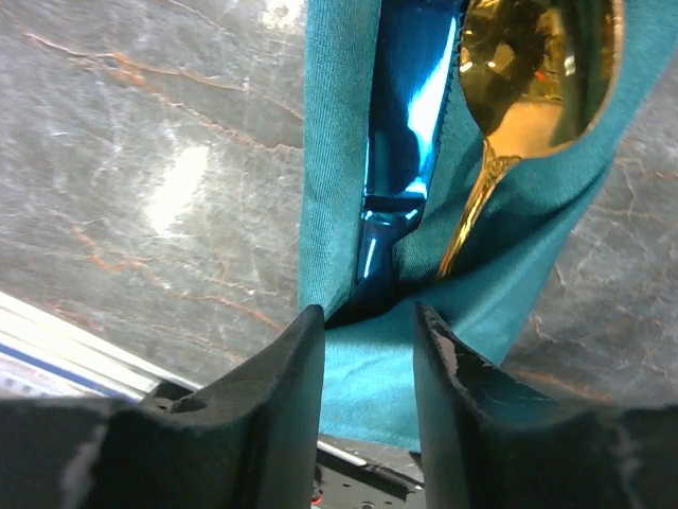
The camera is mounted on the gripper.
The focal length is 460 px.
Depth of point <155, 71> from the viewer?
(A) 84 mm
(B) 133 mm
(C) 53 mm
B
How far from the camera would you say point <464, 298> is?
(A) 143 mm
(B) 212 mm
A
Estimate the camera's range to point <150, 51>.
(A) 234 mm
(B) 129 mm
B
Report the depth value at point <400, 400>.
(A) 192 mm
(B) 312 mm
A
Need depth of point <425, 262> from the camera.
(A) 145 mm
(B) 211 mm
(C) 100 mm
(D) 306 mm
A
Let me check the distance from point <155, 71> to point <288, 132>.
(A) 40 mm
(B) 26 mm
A
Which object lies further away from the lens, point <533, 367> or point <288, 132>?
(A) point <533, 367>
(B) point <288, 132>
A
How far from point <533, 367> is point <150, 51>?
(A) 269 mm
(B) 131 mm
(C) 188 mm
C
